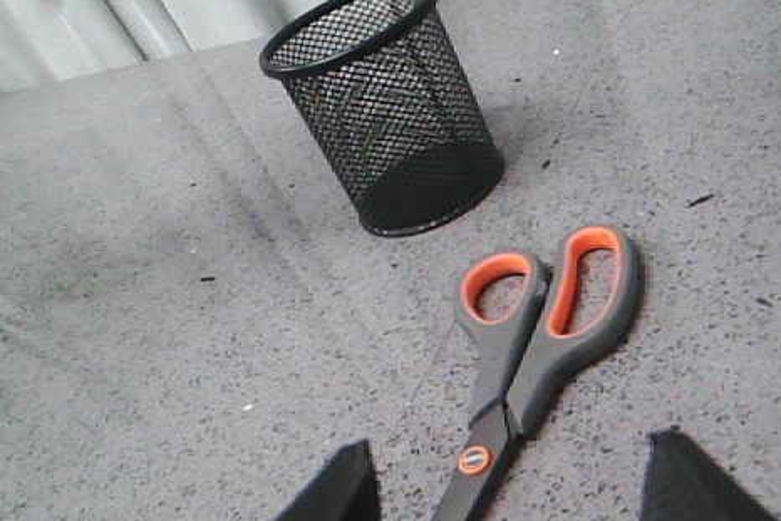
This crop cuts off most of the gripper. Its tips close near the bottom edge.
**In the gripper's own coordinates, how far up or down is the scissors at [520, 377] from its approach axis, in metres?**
You'd move 0.064 metres down.

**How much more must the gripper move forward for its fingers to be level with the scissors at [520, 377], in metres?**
0.158 metres from the fingertips.

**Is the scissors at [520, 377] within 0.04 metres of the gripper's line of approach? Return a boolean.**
False

